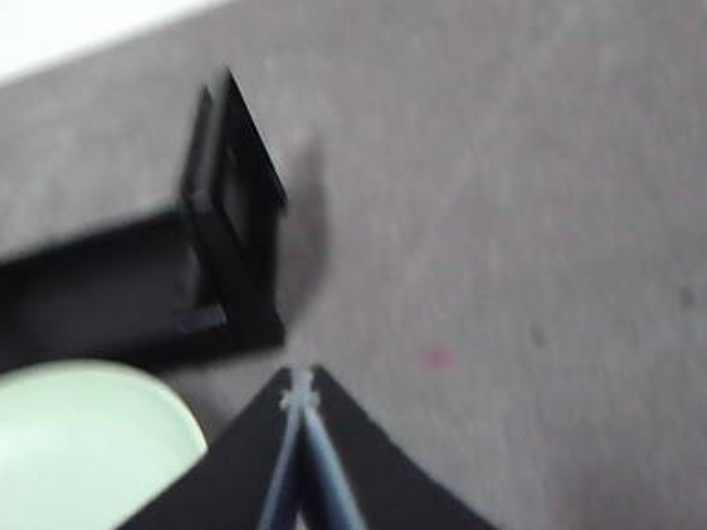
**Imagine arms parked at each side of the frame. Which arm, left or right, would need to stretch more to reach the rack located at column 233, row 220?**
Right

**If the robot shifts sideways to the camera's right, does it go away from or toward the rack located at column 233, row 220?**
Away from

